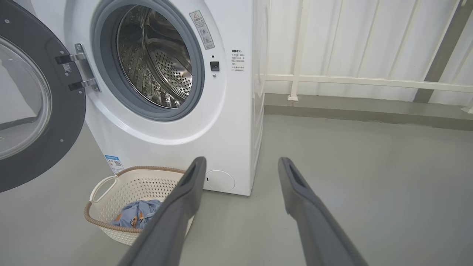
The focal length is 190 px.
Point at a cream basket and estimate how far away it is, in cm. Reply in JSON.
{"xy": [129, 186], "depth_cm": 62.4}
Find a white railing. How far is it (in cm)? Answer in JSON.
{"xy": [369, 81], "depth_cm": 106.7}
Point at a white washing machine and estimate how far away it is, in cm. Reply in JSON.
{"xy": [236, 140], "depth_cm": 52.0}
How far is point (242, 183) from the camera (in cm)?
60.3
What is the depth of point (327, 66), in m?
1.132
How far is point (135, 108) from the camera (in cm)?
56.5
